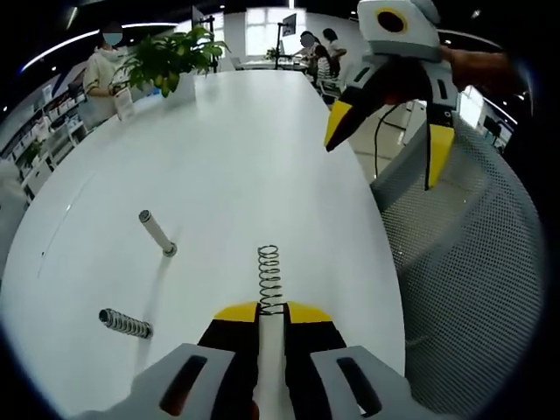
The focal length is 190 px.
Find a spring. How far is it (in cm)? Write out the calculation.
Location: (269, 271)
Edges: (259, 281), (280, 279)
Apparent span = sqrt((280 - 259)**2 + (281 - 279)**2) = 21 px
Actual span ~ 1.9 cm
Distance = focal length * actual span / apparent span = 190 * 1.9 / 21 = 17.2 cm
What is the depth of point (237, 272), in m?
0.16
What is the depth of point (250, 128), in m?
0.35
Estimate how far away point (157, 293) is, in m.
0.14
